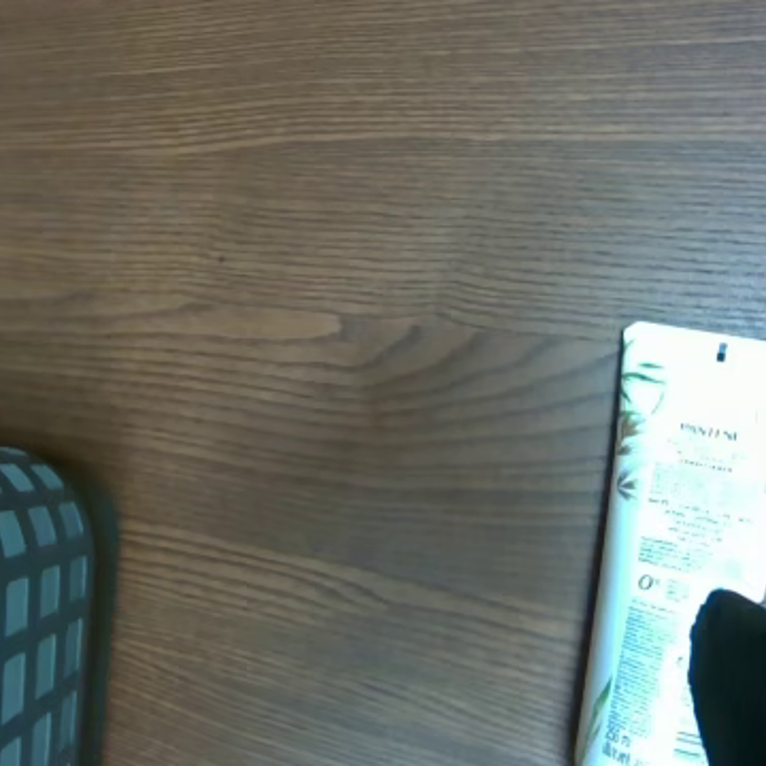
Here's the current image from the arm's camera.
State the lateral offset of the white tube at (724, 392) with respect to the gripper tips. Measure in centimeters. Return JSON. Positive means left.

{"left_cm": -16.6}

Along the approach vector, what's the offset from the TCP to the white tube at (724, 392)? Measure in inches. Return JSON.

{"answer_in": 7.1}

